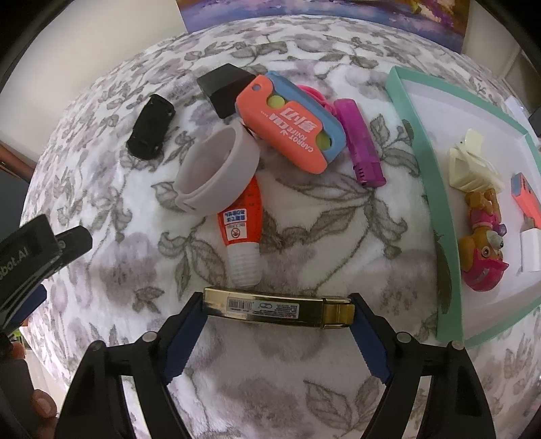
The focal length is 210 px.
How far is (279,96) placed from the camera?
10.3cm

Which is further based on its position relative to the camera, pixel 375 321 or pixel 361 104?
pixel 361 104

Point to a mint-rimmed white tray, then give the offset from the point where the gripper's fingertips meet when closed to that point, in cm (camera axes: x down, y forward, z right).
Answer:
(436, 203), offset (-6.0, -2.3, 10.7)

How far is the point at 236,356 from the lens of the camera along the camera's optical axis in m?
0.116

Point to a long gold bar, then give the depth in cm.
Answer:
(270, 306), 10.0 cm

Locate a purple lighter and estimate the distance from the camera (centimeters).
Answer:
(359, 145), 12.6 centimeters

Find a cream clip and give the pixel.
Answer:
(473, 165)

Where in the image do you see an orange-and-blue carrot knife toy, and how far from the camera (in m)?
(290, 128), 0.108 m

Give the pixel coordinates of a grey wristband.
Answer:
(216, 169)

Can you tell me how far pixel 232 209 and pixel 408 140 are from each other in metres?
0.152

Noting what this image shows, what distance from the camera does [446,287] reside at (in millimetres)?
95

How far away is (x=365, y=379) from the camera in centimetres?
10.2

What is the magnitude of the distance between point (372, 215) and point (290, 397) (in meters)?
0.131

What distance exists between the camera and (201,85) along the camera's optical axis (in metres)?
0.139

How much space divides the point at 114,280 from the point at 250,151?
15.3cm

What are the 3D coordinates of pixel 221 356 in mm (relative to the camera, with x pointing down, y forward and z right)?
(77, 117, -34)

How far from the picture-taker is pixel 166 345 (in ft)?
0.210

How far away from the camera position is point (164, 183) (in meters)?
0.149

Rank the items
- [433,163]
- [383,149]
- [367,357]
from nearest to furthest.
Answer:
[367,357] < [433,163] < [383,149]

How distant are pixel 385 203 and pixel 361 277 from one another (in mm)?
52

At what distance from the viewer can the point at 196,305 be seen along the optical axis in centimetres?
9.6

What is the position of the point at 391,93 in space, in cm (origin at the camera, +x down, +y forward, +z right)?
(-13.6, 13.7, 11.0)

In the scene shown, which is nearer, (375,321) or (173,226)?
(375,321)
